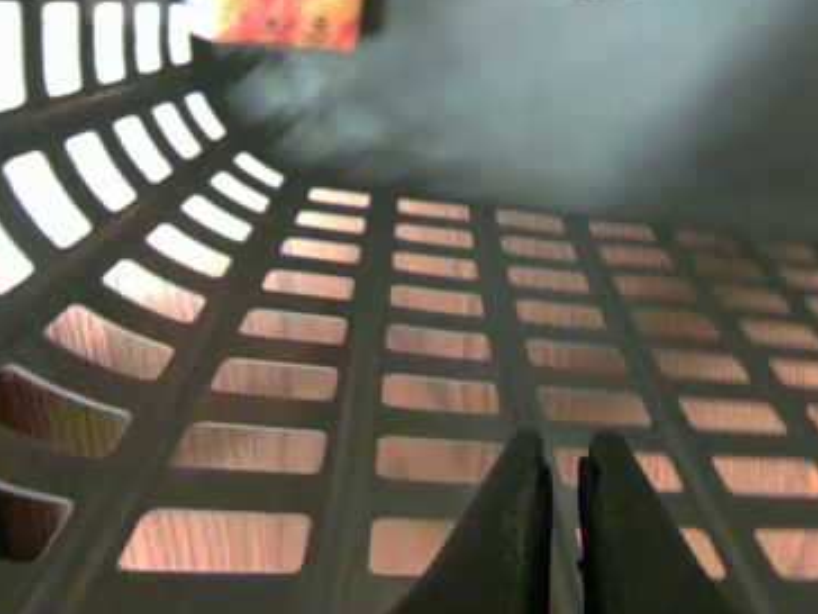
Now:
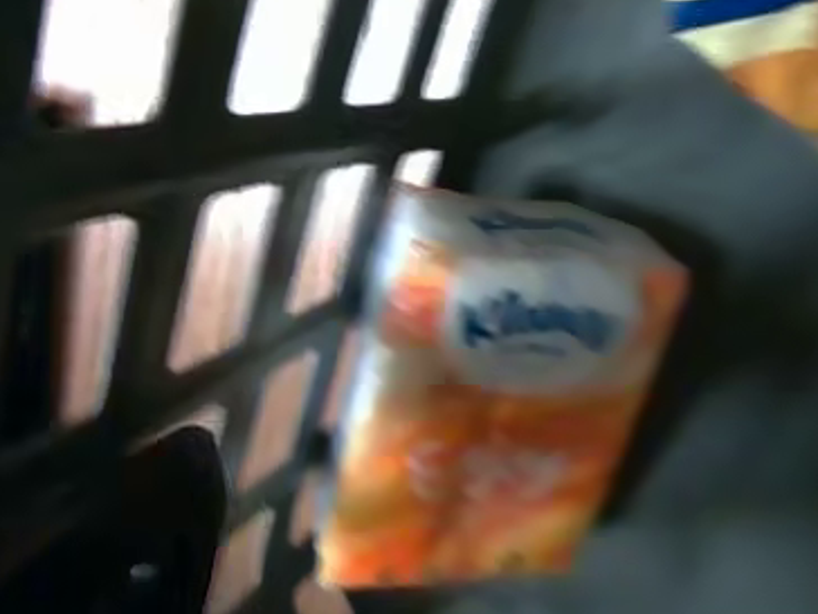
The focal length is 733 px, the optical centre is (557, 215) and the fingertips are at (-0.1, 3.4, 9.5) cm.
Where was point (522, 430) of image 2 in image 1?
out of view
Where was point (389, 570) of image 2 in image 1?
[246, 14]
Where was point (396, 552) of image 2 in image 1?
out of view
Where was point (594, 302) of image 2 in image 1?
out of view
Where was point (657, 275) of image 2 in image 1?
out of view
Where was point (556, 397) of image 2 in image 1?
out of view
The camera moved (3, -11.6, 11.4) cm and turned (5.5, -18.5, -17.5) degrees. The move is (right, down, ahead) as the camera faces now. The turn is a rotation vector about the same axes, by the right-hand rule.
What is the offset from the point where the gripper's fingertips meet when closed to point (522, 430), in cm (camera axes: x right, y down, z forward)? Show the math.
In image 1: out of view, so can't triangulate
Depth ≈ 12.8 cm
Right of the camera = (x − centre x) × depth / focal length = (522 − 557) × 12.8 / 733 = -0.6 cm
Down from the camera = (y − centre y) × depth / focal length = (430 − 215) × 12.8 / 733 = 3.8 cm
From the fingertips = (right, down, depth) − fingertips = (-0.6, 3.8, 12.8) − (-0.1, 3.4, 9.5) = (-0.5, 0.4, 3.3) cm
Between the fingers? no
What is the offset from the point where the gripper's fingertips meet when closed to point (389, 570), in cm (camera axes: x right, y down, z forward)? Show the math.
In image 1: (246, 14)
Lens distortion: small
Without the rotation = (246, 14) rotated by (-5.5, 18.5, 17.5) degrees = (557, 56)
Disparity in y = 56 − 570 = -514 px
Pixels from centre = 56 − 215 = -159 px
Depth = (focal length × move down − pixels from centre × move ahead) / disparity = (733 × (-11.6) − (-159) × 11.4) / (-514) = (-8502.8 − (-1812.6)) / (-514) = -6690.2 / (-514) = 13.0 cm
Right of the camera = (x − centre x) × depth / focal length = (389 − 557) × 13.0 / 733 = -3.0 cm
Down from the camera = (y − centre y) × depth / focal length = (570 − 215) × 13.0 / 733 = 6.3 cm
From the fingertips = (right, down, depth) − fingertips = (-3.0, 6.3, 13.0) − (-0.1, 3.4, 9.5) = (-2.9, 2.9, 3.5) cm
Between the fingers? no
